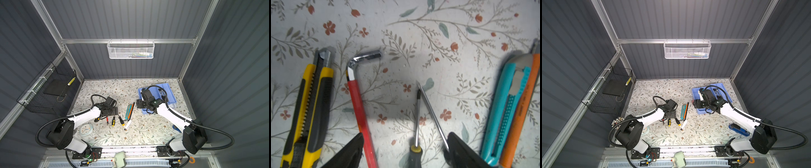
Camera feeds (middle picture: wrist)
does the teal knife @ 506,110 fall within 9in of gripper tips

yep

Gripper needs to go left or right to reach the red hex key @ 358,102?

Easy: left.

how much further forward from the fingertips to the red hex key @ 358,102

4.0cm in the pointing direction.

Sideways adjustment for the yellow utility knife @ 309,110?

From here, 12.1cm left.

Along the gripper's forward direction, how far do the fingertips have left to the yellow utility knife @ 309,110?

The yellow utility knife @ 309,110 is 3.3cm ahead.

